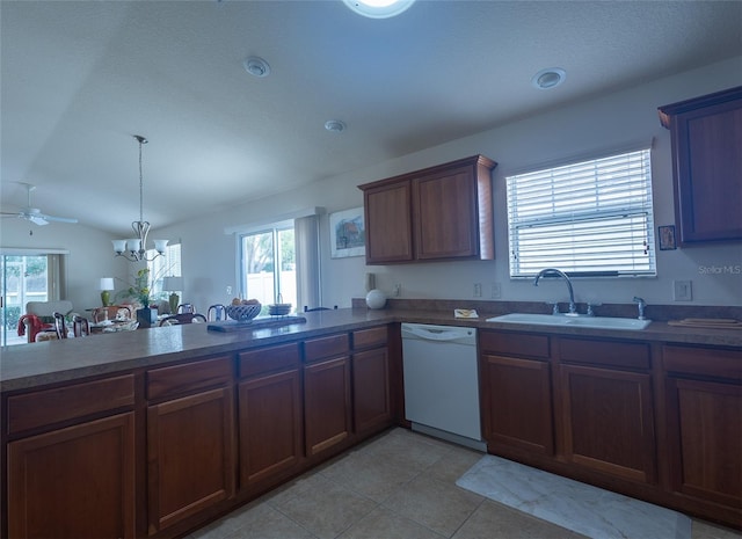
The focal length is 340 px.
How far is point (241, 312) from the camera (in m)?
2.29
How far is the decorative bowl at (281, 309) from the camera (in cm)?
262.3
